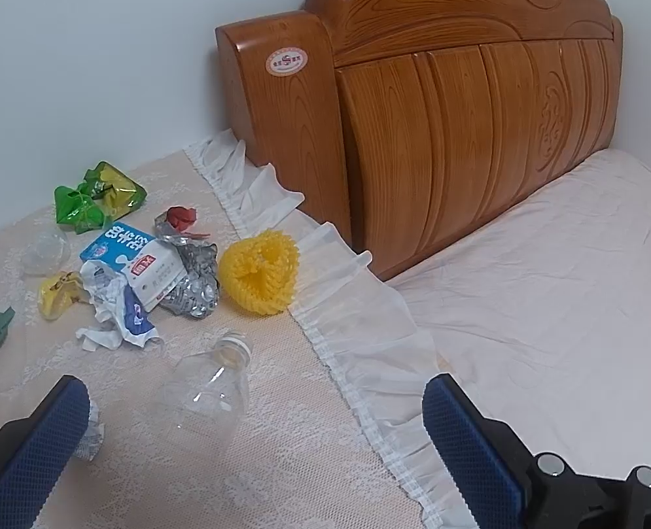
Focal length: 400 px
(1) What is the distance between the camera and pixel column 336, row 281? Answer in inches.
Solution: around 15.7 in
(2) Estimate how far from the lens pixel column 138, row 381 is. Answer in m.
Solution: around 0.328 m
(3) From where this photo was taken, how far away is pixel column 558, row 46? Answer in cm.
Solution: around 78.0 cm
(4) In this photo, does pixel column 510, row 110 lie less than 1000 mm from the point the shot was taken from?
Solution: yes
